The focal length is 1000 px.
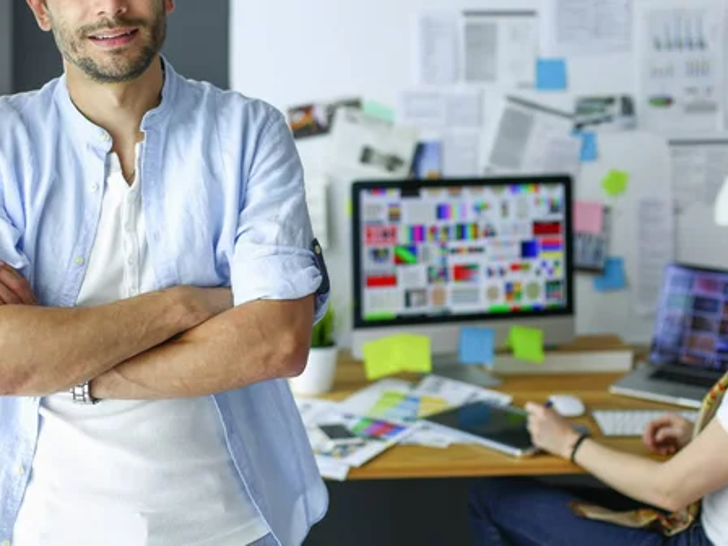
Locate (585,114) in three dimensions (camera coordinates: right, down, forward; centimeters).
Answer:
(61, -44, 277)

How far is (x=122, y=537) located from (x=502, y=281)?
1.41 meters

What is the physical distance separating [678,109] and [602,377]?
2.65 feet

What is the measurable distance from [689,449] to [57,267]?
114 cm

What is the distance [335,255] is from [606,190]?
0.78 m

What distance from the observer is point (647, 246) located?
2.84 metres

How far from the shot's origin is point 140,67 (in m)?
1.35

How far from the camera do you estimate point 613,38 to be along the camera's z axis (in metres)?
2.75

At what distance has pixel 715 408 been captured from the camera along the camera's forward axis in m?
1.99

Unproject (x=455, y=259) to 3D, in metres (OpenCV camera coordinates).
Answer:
(0.23, -0.03, 2.49)

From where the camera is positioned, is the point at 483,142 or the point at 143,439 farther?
the point at 483,142

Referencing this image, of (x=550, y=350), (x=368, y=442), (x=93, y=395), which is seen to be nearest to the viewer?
(x=93, y=395)

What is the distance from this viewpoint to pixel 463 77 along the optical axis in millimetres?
2732

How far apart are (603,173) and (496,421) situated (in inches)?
37.5

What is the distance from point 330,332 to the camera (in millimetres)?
2425

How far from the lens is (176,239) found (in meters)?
1.37

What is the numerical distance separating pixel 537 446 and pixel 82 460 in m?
1.01

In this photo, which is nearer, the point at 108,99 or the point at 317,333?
the point at 108,99

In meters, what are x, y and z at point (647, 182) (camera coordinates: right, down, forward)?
(0.79, -0.25, 2.81)

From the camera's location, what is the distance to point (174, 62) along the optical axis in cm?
244

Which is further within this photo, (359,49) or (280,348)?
(359,49)

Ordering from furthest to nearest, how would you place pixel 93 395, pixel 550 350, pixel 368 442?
pixel 550 350 > pixel 368 442 > pixel 93 395

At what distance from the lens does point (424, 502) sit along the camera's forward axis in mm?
2845
